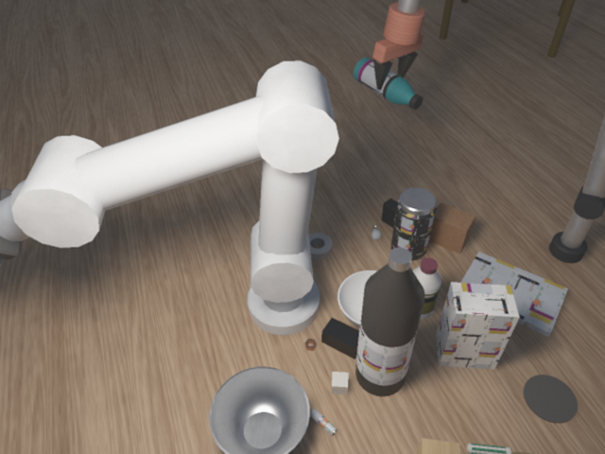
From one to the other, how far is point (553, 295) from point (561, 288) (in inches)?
1.18

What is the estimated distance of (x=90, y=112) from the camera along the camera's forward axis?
1.540 metres

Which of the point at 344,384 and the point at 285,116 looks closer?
the point at 285,116

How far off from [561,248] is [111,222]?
1.007 m

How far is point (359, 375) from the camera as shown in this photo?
86.0 cm

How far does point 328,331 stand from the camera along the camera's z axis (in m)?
0.912

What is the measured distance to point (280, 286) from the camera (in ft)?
2.836

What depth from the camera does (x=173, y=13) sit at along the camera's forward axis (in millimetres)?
2079

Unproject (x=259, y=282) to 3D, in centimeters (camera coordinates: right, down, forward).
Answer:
(-7.3, 9.4, 85.3)

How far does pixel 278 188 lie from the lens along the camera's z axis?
0.740 metres

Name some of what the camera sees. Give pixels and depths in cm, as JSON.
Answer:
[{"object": "bowl", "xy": [259, 412], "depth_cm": 83.9}, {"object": "block", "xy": [339, 383], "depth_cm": 84.9}, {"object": "box", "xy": [475, 324], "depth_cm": 80.4}]

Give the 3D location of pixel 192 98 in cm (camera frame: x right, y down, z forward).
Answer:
(-34.8, -40.5, 158.4)

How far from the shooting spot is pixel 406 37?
0.977 metres

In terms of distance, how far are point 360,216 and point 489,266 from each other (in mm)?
306

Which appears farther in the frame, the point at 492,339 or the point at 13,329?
the point at 13,329

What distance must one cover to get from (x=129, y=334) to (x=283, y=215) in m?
0.419

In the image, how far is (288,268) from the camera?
83.3cm

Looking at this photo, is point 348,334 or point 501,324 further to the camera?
point 348,334
